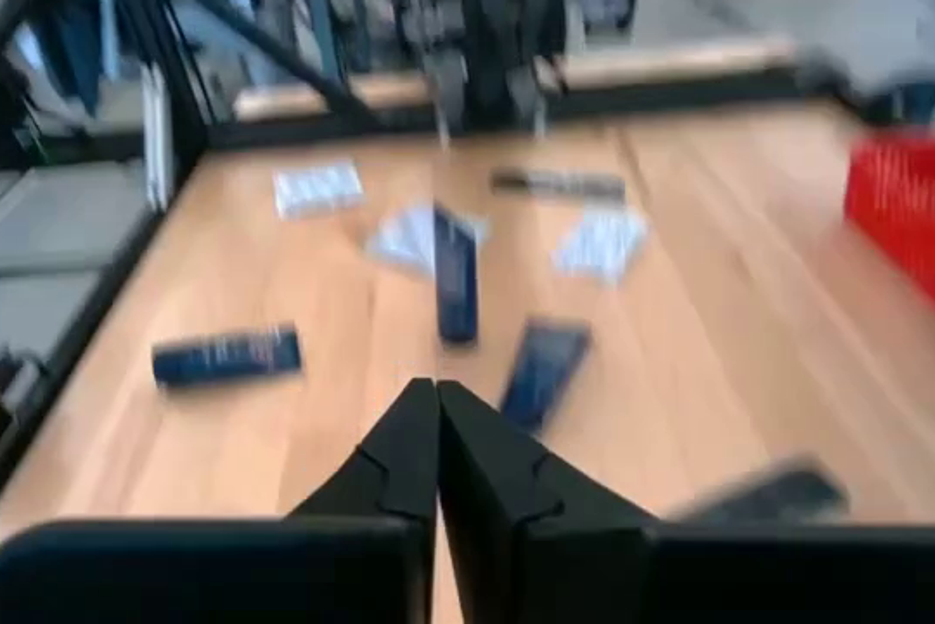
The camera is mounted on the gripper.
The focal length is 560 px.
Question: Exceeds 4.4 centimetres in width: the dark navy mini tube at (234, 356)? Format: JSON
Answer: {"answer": false}

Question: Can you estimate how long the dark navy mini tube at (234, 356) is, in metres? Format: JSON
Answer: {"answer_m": 0.103}

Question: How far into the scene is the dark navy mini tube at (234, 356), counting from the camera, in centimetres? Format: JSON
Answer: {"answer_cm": 40.4}

